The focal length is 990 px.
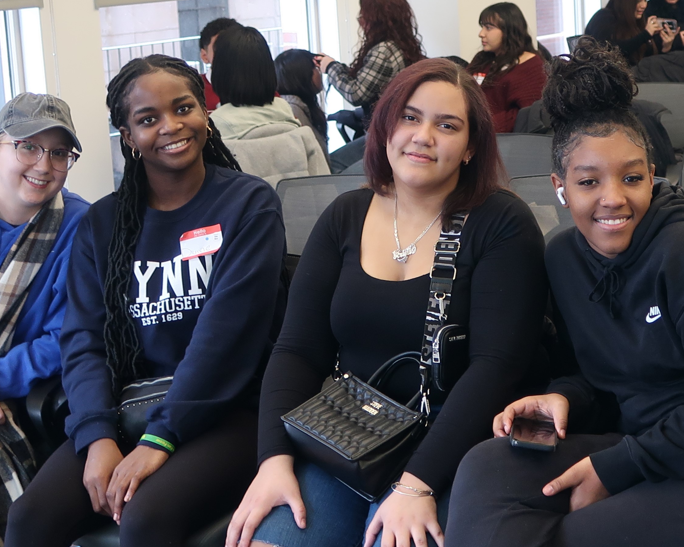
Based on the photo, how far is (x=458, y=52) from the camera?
18.6 feet

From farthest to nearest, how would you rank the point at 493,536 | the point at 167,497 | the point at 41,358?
the point at 41,358 > the point at 167,497 > the point at 493,536

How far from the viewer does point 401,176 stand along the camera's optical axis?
2015 millimetres

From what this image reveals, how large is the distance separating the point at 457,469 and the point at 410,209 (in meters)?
0.57

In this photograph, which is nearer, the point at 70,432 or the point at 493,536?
the point at 493,536

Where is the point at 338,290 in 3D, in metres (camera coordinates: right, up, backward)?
(-0.01, -0.04, -2.03)

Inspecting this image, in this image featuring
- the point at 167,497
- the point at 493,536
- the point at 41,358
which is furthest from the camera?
the point at 41,358

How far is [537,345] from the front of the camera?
197 centimetres

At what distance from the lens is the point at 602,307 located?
1781mm

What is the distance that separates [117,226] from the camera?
227cm

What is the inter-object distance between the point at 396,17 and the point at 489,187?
317cm

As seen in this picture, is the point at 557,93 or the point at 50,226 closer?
the point at 557,93

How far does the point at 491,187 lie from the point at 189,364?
733mm

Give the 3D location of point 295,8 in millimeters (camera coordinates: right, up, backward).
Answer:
(-263, 1498, -5569)

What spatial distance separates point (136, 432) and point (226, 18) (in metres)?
2.89

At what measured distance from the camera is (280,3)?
17.8 feet

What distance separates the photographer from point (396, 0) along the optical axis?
4.99m

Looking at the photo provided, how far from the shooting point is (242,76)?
376cm

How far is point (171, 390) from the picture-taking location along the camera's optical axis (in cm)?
207

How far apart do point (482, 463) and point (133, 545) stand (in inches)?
26.1

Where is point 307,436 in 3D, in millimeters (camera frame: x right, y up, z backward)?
(-65, -301, -1829)

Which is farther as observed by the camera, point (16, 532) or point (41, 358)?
point (41, 358)

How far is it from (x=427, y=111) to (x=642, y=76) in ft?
11.2
